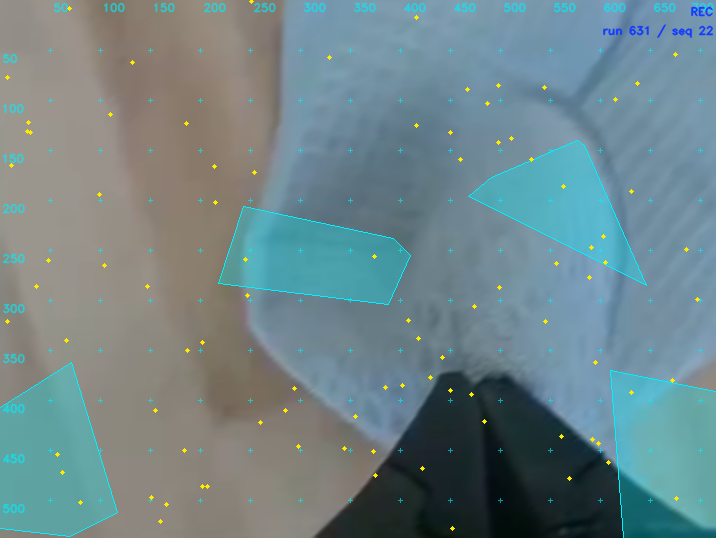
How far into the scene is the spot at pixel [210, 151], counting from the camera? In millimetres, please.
232 millimeters
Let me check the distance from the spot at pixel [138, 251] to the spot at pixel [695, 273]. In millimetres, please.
187 millimeters
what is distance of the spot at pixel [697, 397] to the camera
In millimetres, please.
252 millimeters
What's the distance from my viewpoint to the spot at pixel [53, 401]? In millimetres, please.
219 millimeters
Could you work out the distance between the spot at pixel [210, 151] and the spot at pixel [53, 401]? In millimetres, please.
91 millimeters
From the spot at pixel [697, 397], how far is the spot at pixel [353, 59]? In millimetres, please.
171 millimeters
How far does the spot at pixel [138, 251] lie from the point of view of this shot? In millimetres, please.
226 millimeters
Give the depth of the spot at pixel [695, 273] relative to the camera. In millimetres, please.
240 millimeters
